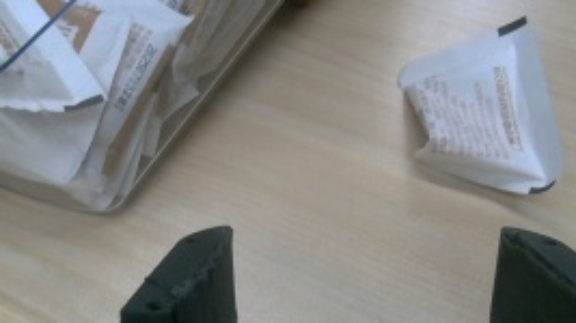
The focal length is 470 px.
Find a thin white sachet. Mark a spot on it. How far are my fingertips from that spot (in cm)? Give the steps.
Where the fingertips would meet: at (357, 262), depth: about 11.2 cm
Thin white sachet: at (475, 87), depth: about 16.4 cm
Ahead = object depth - fingertip depth = 16.4 - 11.2 = 5.2 cm
Right of the fingertips: about 4.6 cm
Down from the fingertips: about -5.8 cm
Total distance = sqrt(ahead^2 + right^2 + down^2) = sqrt(5.2^2 + 4.6^2 + (-5.8)^2) = 9.0 cm
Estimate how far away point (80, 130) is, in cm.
12.4
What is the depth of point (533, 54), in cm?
16.1
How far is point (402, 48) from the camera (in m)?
0.197
